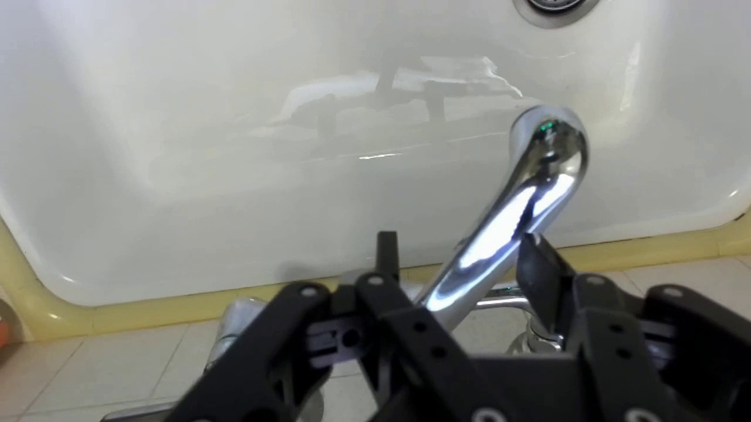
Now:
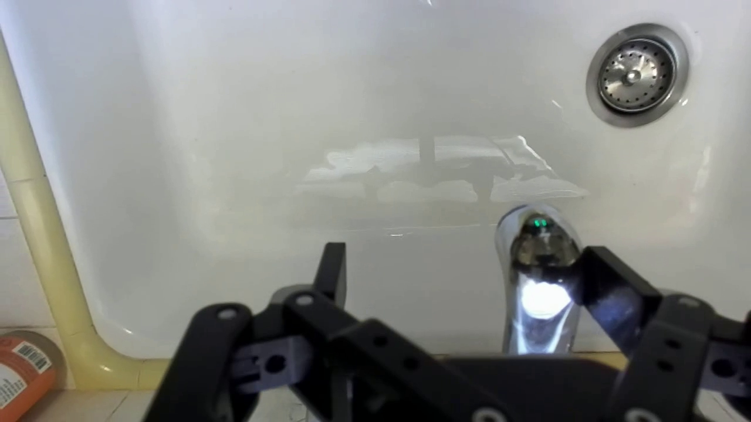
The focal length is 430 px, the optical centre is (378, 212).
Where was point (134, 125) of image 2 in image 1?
[43, 75]
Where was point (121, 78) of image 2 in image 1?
[15, 24]
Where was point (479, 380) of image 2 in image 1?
on the gripper
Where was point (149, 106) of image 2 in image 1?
[57, 54]
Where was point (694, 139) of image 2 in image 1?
[624, 34]
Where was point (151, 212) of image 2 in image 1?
[81, 165]
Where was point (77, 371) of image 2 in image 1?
[31, 324]
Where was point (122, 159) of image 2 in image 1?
[35, 111]
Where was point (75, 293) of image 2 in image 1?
[10, 249]
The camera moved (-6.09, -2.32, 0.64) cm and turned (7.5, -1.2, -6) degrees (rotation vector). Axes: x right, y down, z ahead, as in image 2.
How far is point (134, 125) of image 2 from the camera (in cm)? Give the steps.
Same point in image 1: (43, 75)
Lens distortion: small
With the camera's turn undone = (43, 75) rotated by (-7.5, 1.2, 6) degrees = (81, 105)
Parallax in x = 81 - 134 = -53 px
Pixels from centre = 81 - 378 = -297 px
Depth = (focal length * move right - pixels from centre * move ahead) / parallax = (430 * (-6.09) - (-297) * 0.64) / (-53) = (-2618.7 - (-190.08)) / (-53) = -2428.62 / (-53) = 45.8 cm
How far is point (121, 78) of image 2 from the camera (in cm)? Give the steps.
Same point in image 1: (15, 24)
Lens distortion: small
With the camera's turn undone = (15, 24) rotated by (-7.5, 1.2, 6) degrees = (65, 57)
Parallax in x = 65 - 121 = -56 px
Pixels from centre = 65 - 378 = -313 px
Depth = (focal length * move right - pixels from centre * move ahead) / parallax = (430 * (-6.09) - (-313) * 0.64) / (-56) = (-2618.7 - (-200.32)) / (-56) = -2418.38 / (-56) = 43.2 cm
